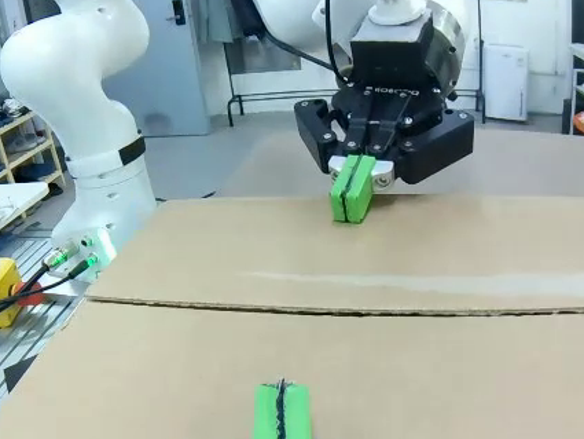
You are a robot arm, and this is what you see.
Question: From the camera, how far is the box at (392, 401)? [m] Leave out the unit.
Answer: 0.165

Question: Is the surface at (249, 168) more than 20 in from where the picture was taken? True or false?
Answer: True.

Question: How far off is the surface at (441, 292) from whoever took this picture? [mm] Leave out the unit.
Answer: 219

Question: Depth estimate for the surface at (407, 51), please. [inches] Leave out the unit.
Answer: 12.7

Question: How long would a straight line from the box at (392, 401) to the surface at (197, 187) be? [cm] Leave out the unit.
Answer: 286.7

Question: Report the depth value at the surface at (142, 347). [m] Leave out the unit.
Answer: 0.204

